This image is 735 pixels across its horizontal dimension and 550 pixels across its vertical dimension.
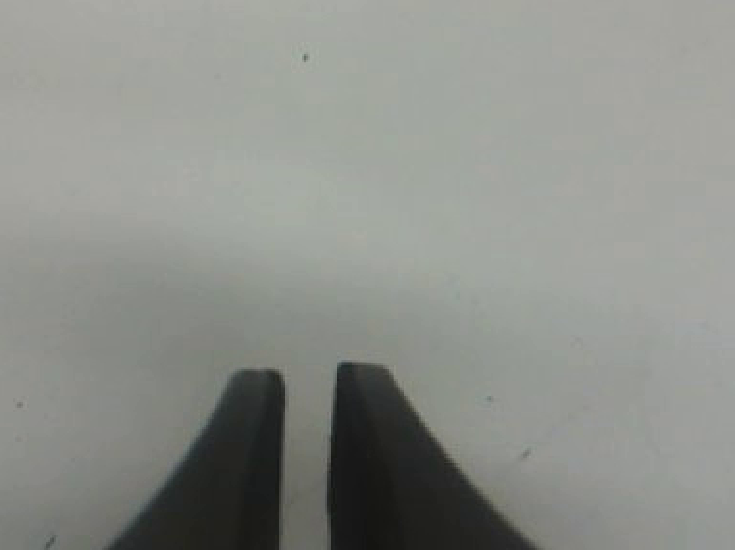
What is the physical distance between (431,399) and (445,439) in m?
0.012

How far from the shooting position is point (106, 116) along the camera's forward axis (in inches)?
8.45

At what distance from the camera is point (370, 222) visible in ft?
0.768

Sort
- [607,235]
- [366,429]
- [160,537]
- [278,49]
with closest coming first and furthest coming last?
[160,537] → [366,429] → [278,49] → [607,235]

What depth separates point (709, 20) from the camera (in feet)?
0.789

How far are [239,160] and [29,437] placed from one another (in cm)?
8.3

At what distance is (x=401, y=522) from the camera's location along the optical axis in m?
0.084

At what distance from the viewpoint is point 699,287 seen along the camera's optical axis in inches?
10.18

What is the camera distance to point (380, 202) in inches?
9.20

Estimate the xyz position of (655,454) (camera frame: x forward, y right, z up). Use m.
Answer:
(0.269, 0.076, -0.047)

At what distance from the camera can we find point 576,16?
23.3cm

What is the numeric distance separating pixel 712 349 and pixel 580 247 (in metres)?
0.048

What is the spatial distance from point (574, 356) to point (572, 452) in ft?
0.087

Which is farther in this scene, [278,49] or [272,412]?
[278,49]

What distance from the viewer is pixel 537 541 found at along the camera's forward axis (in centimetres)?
26.8

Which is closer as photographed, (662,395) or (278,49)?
(278,49)

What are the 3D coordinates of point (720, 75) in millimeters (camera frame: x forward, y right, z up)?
(245, 88, 50)

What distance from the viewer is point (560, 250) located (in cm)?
24.7

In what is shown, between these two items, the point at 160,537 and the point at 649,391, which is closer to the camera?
the point at 160,537

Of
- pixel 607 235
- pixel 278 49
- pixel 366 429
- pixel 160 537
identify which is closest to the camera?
pixel 160 537

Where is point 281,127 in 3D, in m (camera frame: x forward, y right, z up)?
(0.224, -0.020, 0.035)

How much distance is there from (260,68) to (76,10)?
4.3cm

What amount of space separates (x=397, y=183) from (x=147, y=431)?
0.086 metres
